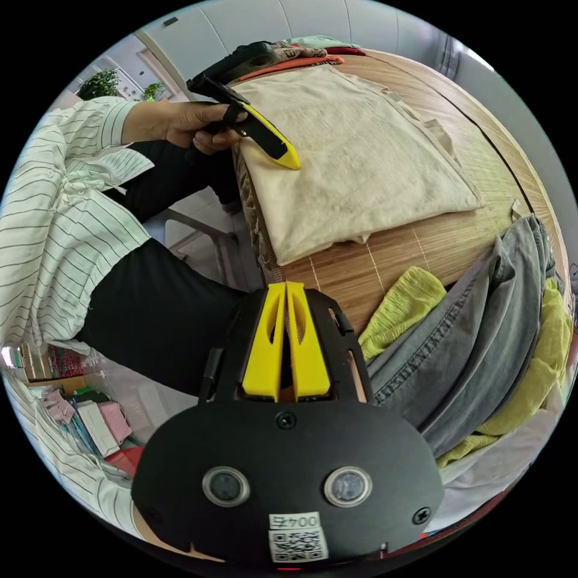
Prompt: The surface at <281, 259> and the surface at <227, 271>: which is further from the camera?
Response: the surface at <227, 271>

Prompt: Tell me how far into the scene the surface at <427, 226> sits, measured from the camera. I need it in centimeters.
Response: 16.4cm

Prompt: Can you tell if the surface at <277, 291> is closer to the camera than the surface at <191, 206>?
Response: yes

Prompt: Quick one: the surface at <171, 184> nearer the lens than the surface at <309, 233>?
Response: no

